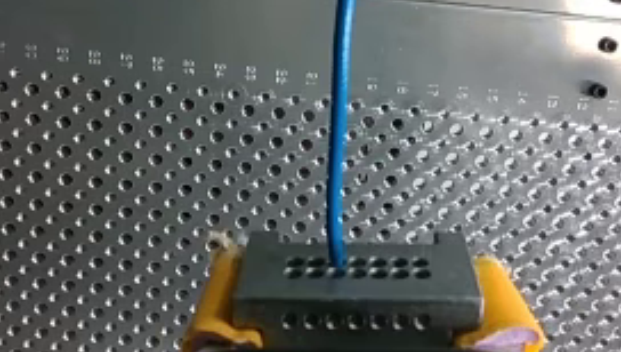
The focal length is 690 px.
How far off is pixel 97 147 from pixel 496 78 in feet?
0.881

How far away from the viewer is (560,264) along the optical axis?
0.481m

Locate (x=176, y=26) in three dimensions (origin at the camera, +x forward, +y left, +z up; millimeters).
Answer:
(442, 84, 95)

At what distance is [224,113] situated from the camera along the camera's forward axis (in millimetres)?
458

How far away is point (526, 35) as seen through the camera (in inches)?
17.03

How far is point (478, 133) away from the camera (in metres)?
0.454

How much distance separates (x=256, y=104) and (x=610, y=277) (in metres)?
0.279

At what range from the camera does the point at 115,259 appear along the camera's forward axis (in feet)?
1.622

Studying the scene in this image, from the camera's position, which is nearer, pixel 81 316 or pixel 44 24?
pixel 44 24

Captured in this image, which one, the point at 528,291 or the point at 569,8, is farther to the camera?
the point at 528,291

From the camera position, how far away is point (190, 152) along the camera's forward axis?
467 millimetres

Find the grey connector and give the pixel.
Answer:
(364, 282)

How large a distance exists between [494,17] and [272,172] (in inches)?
7.01

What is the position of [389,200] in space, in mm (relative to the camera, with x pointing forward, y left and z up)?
(471, -54, -17)

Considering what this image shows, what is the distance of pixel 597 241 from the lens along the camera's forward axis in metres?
0.476

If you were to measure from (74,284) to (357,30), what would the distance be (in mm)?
270

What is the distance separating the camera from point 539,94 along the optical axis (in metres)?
0.444

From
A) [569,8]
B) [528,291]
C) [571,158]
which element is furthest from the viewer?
[528,291]
